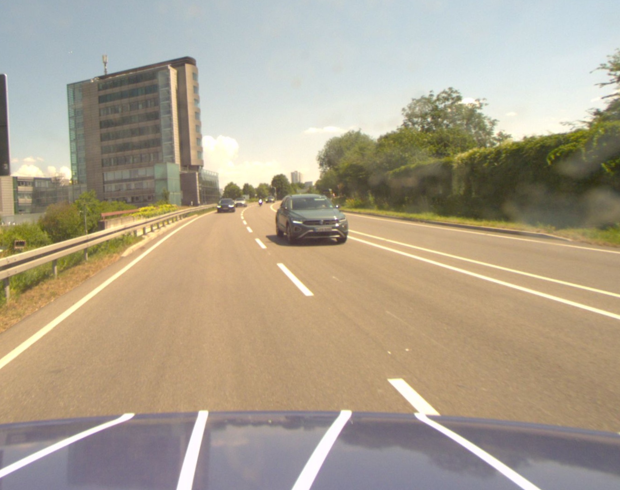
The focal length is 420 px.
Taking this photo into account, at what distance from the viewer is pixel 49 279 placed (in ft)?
24.4

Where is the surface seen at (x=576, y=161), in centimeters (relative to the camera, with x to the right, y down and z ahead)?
(829, -285, 1624)

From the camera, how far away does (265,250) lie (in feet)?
43.2

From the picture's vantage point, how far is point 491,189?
21.5m

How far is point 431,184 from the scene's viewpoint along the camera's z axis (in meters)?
27.7

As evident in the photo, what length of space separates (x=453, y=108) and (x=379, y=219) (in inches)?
1002

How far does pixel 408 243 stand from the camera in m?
14.6

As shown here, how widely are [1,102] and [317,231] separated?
394 inches

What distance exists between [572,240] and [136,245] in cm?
1272

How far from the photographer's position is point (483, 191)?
73.5ft

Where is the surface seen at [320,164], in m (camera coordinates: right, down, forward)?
(0.97, -14.22, 75.64)

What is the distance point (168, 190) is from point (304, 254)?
201ft

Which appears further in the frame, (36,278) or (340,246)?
(340,246)

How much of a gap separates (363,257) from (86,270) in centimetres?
694

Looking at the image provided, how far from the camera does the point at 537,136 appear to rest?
1910 cm

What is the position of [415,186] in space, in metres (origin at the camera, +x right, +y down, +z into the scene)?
(6.33, -3.94, 29.76)

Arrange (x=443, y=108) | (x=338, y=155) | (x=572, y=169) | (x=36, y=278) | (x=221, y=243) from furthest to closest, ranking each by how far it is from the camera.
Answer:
(x=338, y=155) > (x=443, y=108) > (x=572, y=169) > (x=221, y=243) > (x=36, y=278)

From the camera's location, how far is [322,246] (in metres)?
14.0

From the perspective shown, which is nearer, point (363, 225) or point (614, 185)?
point (614, 185)

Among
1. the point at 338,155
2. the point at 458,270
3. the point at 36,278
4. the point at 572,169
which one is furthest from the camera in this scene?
the point at 338,155

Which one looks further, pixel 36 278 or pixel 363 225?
pixel 363 225

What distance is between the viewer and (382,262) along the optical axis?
10.9 meters

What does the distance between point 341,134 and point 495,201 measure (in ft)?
184
